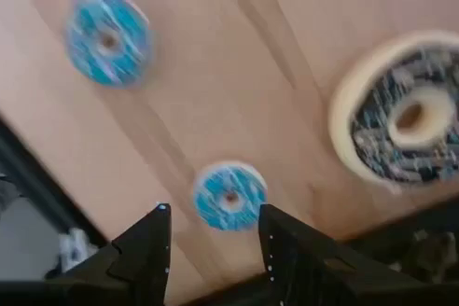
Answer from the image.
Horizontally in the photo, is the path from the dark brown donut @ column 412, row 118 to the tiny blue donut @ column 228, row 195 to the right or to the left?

Left.

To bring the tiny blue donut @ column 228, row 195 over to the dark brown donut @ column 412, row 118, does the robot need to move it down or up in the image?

Up.

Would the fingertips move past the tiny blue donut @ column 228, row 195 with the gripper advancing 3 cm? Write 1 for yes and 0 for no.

0

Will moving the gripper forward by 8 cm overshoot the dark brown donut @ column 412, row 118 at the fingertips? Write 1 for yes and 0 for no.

1

